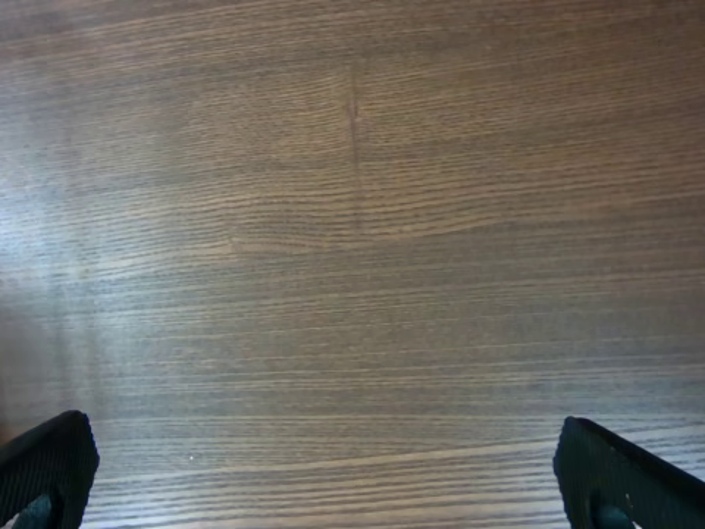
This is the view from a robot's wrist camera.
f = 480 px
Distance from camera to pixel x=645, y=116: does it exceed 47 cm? nope
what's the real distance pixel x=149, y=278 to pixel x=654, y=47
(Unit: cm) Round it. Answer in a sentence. The real-world distance between pixel x=149, y=278 and pixel x=654, y=47 is approximately 31 cm.
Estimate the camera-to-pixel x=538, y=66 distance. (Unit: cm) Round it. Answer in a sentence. Pixel x=538, y=66 appears at a camera distance of 27 cm.
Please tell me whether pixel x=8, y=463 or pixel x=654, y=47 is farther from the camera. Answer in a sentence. Between pixel x=8, y=463 and pixel x=654, y=47, the one lying at greater depth is pixel x=654, y=47.
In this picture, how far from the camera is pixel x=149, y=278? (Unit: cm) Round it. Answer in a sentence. From the viewpoint of this photo, pixel x=149, y=278 is 27 cm away.
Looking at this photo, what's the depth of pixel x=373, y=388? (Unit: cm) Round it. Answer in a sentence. Along the camera's viewing axis, pixel x=373, y=388 is 27 cm out.
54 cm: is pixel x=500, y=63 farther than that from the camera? nope
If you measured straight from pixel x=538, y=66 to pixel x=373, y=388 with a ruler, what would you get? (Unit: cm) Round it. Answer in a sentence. Between pixel x=538, y=66 and pixel x=373, y=388, the distance is 20 cm.
